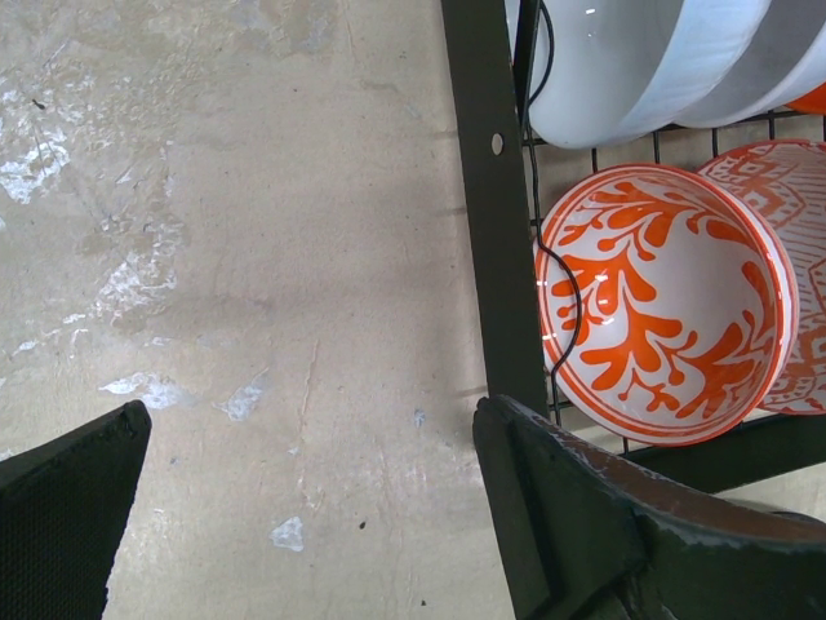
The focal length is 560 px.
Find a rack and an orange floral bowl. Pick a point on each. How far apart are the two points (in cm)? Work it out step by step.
Rack: pixel (773, 444), depth ≈ 26.4 cm
Orange floral bowl: pixel (674, 257), depth ≈ 25.0 cm
Offset across the image ≈ 10.5 cm
Depth offset = 26.4 − 25.0 = 1.4 cm
Distance = √(offset across the image² + depth offset²) = √(10.5² + 1.4²) = 10.6 cm
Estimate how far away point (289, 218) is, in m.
0.260
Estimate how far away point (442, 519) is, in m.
0.285
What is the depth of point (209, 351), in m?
0.255
